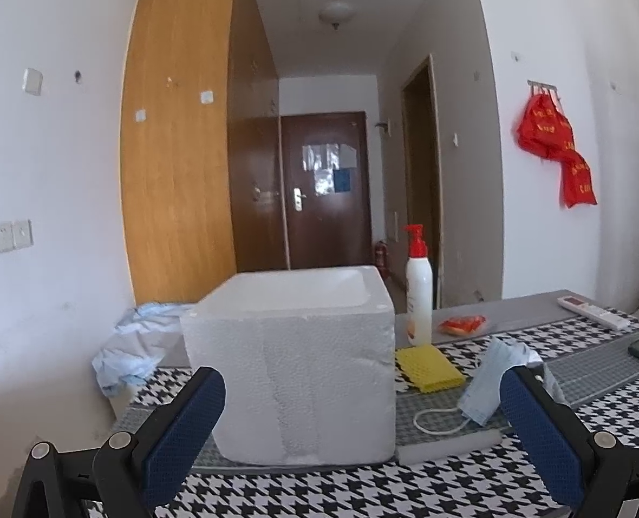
<question>please estimate depth for the point at (156, 454)
A: 137 mm B: 66 mm C: 31 mm D: 15 mm</question>
<answer>B: 66 mm</answer>
<question>the depth at the point at (477, 495)?
A: 97 mm B: 452 mm C: 210 mm</question>
<answer>C: 210 mm</answer>
<question>I'm checking: the point at (183, 323) further than 100 mm from the camera?
A: Yes B: No</question>
<answer>A: Yes</answer>
<question>Along the viewing direction, how far away is the point at (400, 232)?
A: 14014 mm B: 3336 mm C: 6837 mm</question>
<answer>B: 3336 mm</answer>
<question>distance the point at (477, 495) and the point at (365, 261)
A: 3958 mm B: 10043 mm C: 6305 mm</question>
<answer>A: 3958 mm</answer>
<question>What is the depth value of the point at (365, 261)?
A: 4139 mm B: 7602 mm C: 2254 mm D: 13963 mm</question>
<answer>A: 4139 mm</answer>
<question>Estimate the distance between the camera and the point at (89, 307).
A: 2464 mm B: 532 mm C: 5300 mm D: 1145 mm</question>
<answer>D: 1145 mm</answer>
<question>What depth does the camera see the point at (607, 226) at?
A: 4113 mm B: 7029 mm C: 2407 mm D: 1409 mm</question>
<answer>D: 1409 mm</answer>
